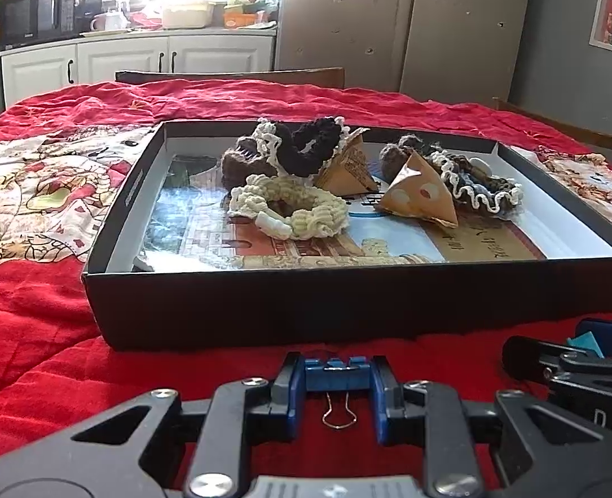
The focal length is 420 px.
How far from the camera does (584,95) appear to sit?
3.674ft

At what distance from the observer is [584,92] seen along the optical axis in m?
1.11

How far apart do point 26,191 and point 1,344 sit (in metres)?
0.19

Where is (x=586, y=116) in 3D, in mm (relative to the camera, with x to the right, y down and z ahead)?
(922, -453, 1122)

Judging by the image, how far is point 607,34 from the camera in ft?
3.16

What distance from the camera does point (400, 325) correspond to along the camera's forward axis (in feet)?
0.62

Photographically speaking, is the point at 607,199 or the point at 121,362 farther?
the point at 607,199

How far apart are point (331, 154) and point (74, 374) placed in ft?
0.68

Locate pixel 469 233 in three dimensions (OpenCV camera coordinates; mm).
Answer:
(114, -11, 278)

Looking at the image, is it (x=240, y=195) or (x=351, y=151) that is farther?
(x=351, y=151)

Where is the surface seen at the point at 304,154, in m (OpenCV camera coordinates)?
(-0.002, -0.061, 0.269)

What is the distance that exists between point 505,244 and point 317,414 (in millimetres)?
191

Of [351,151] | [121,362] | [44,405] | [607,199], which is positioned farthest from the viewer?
[607,199]

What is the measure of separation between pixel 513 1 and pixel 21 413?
5.787 ft

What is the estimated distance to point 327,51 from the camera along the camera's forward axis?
4.438ft

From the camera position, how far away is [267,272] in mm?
162

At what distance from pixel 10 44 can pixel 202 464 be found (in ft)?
7.50

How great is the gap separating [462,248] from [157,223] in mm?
197

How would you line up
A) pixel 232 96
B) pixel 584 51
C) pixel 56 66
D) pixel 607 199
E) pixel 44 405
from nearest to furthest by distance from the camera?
pixel 44 405 < pixel 607 199 < pixel 232 96 < pixel 584 51 < pixel 56 66

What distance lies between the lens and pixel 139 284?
15.6 centimetres

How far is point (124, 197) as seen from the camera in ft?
0.73

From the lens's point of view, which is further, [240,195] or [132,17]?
[132,17]

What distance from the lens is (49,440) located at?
0.07m
